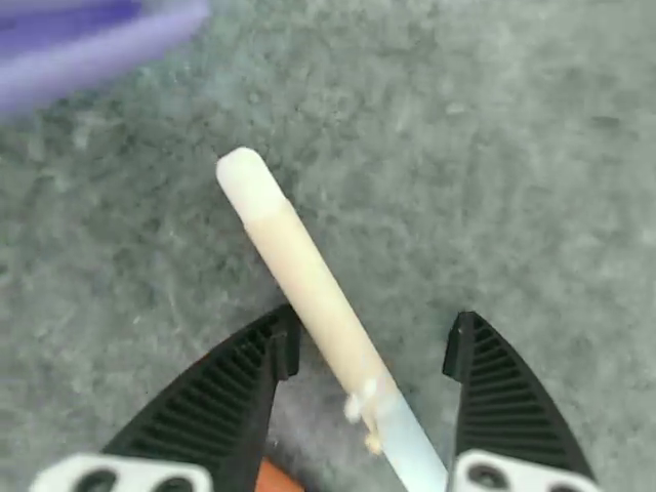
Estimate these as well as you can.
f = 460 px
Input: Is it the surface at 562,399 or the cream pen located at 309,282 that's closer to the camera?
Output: The cream pen located at 309,282.
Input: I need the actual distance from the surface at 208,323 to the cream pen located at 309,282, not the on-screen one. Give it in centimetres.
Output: About 3.0 cm.
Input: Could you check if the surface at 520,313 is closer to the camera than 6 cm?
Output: No.
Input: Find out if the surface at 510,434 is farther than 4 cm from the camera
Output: Yes.
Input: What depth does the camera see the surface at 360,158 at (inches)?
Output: About 4.5 in.
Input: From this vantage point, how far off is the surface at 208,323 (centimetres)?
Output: About 11.9 cm.
